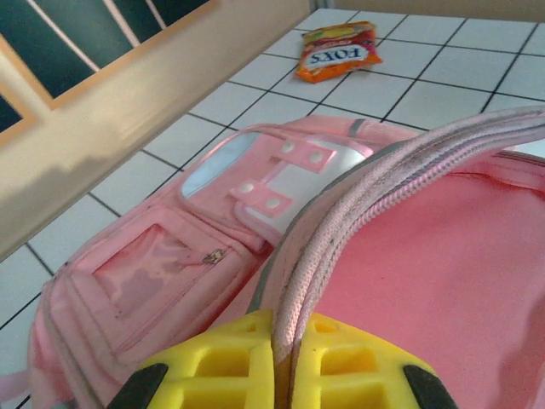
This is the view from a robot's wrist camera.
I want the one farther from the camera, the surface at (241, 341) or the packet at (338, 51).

the packet at (338, 51)

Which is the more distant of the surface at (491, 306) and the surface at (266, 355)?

the surface at (491, 306)

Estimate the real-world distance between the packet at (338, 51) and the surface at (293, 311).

about 52.0 centimetres

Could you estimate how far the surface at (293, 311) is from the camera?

about 7.4 centimetres

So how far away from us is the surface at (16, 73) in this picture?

about 40.1 centimetres

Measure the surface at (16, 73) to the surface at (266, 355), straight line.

about 49.0 centimetres

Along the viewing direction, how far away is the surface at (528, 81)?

about 42.5 centimetres

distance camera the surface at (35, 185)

about 45.3 centimetres

